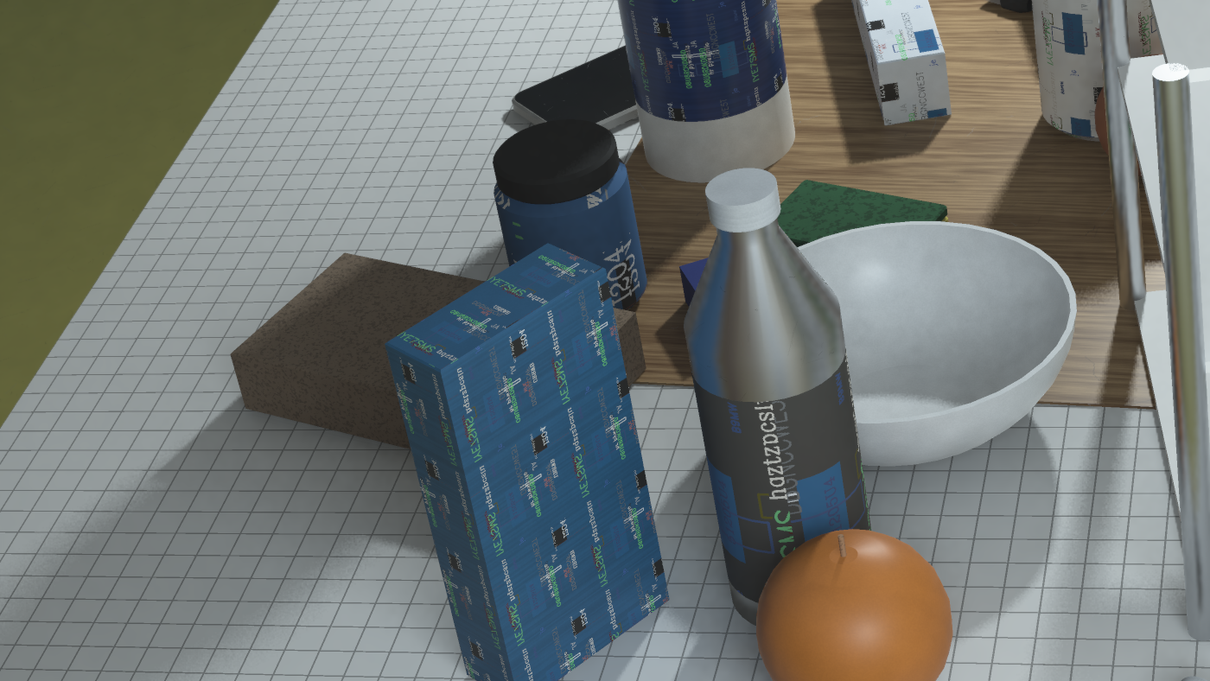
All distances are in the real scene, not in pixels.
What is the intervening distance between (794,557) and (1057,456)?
0.666ft

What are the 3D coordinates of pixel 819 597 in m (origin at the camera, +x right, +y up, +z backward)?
(0.089, -0.106, -1.160)

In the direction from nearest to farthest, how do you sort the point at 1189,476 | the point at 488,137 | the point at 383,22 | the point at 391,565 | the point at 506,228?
the point at 1189,476 < the point at 391,565 < the point at 506,228 < the point at 488,137 < the point at 383,22

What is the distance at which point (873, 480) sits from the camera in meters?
1.34

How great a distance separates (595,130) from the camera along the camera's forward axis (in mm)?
1471

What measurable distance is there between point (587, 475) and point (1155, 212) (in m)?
0.28

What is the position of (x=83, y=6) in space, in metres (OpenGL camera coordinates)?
(-0.691, 0.443, -3.717)

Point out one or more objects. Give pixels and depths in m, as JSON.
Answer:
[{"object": "jar", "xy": [570, 200], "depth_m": 1.445}, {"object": "bowl", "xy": [944, 333], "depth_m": 1.412}]

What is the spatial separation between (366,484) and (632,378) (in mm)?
147

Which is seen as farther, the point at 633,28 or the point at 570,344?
the point at 633,28

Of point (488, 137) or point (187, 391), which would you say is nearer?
point (187, 391)

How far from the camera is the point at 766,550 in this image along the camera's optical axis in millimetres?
1231

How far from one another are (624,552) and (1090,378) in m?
0.27

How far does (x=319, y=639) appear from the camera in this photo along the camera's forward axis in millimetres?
1307

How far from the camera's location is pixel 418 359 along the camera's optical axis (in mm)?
1154

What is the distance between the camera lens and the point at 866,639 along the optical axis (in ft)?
3.78

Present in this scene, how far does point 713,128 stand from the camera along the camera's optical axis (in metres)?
1.57

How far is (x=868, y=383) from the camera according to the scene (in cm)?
139.8
